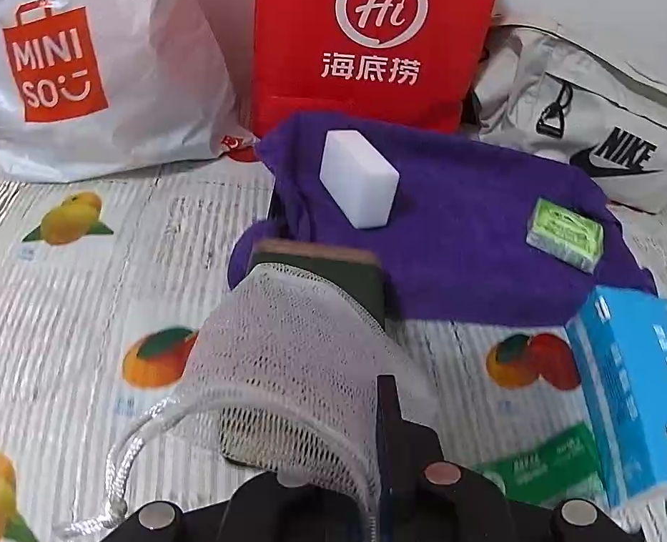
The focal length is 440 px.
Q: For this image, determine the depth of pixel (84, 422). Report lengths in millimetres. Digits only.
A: 225
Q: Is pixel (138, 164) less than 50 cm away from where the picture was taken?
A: yes
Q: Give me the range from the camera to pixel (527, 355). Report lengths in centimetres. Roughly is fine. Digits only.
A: 30
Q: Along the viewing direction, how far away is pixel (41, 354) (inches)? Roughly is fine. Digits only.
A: 10
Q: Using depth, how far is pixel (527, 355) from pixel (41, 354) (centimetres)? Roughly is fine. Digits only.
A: 35
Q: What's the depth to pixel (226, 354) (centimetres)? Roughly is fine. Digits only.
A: 9
